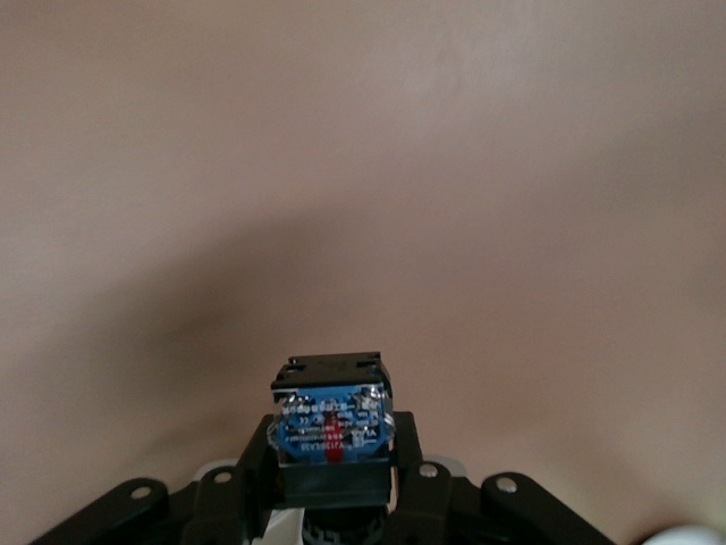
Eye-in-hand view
<question>From the camera's point of view, is pixel (660, 321) more than 310 millimetres away?
Options: Yes | No</question>
<answer>Yes</answer>
<question>Depth comparison between pixel (369, 506) and pixel (186, 433): which is farther?
Options: pixel (369, 506) | pixel (186, 433)</question>
<answer>pixel (186, 433)</answer>
<question>Which one is deeper in the image, pixel (111, 239) or pixel (91, 483)?
Options: pixel (91, 483) | pixel (111, 239)</question>
<answer>pixel (91, 483)</answer>
<question>How far does the camera sit from pixel (531, 162)?
Options: 159 millimetres | 262 millimetres | 432 millimetres</question>
<answer>432 millimetres</answer>
<question>Tell me how far into the scene pixel (178, 434) sits, measured from the camera.
Options: 494 millimetres | 306 millimetres</question>
<answer>494 millimetres</answer>
<question>how far is pixel (186, 433) from pixel (91, 483) in real life
Options: 130 millimetres | 63 millimetres | 15 millimetres | 30 millimetres</question>
<answer>130 millimetres</answer>
